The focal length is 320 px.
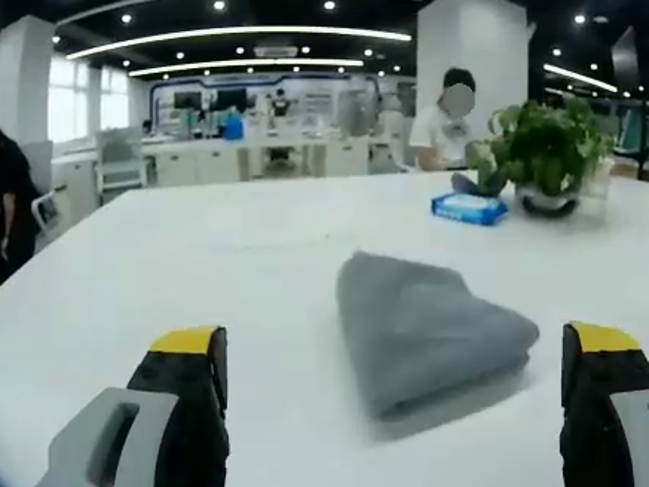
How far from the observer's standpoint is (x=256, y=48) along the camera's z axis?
496.5cm

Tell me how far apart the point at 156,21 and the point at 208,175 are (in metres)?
3.32

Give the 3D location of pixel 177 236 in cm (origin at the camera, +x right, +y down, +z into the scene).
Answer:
(-31.9, -0.4, 62.9)

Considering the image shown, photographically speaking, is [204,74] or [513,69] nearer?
[513,69]

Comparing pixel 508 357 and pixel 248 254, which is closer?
pixel 508 357

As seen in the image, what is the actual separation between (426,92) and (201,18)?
3.71 meters

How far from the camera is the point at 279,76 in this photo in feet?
17.05

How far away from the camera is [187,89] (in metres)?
5.12

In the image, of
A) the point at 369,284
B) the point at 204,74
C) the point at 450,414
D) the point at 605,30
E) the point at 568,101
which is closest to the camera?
the point at 450,414

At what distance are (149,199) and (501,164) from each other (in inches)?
41.63

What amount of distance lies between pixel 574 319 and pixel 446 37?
4.07m

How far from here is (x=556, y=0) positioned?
2.36 m

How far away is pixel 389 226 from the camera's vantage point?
65.9 centimetres

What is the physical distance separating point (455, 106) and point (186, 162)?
219.5 centimetres

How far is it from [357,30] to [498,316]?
18.611ft

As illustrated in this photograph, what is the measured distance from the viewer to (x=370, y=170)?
10.289 feet

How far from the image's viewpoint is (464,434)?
19.8 cm

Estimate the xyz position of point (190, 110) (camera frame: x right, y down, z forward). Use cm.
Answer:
(-258.4, -229.2, 510.5)

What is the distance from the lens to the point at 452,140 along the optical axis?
1862 mm

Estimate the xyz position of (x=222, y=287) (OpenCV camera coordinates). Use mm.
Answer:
(-151, 66, 444)

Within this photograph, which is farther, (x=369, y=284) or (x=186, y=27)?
(x=186, y=27)

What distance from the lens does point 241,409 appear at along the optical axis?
0.24 m

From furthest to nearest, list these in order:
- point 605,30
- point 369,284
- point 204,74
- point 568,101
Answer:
point 204,74 > point 605,30 > point 568,101 > point 369,284
